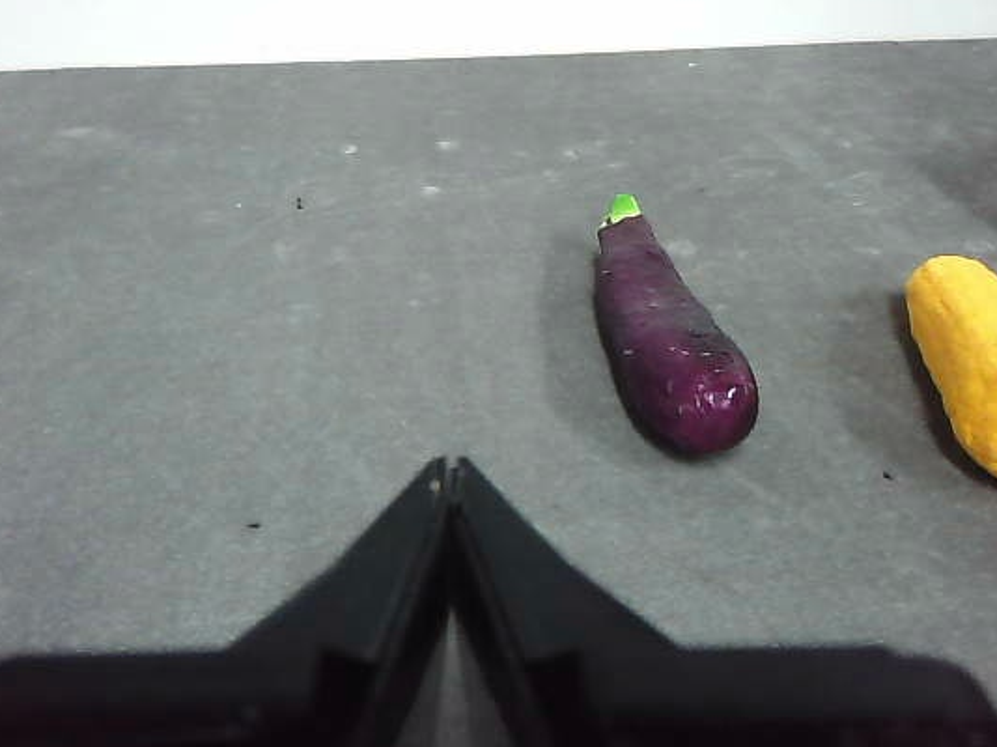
The slim purple eggplant lies ahead of the gripper tips, along the gripper axis, by 167 mm.
Measured sideways from the fingers, the position of the slim purple eggplant is 80 mm to the right.
